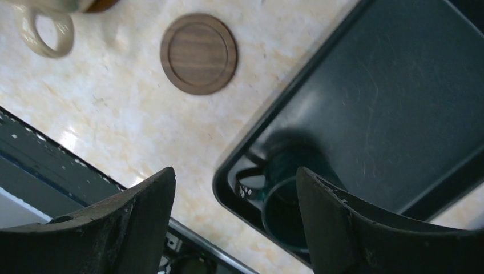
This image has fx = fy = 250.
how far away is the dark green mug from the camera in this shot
It's about 10.9 inches away.
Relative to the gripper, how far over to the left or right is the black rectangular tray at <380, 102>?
Best guess: 6.4 inches right.
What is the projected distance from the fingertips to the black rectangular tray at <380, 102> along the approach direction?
5.2 inches forward.
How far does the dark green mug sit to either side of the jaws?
It's 2.0 inches right.
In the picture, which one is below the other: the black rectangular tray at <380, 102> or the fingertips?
The fingertips appear below the black rectangular tray at <380, 102> in the picture.
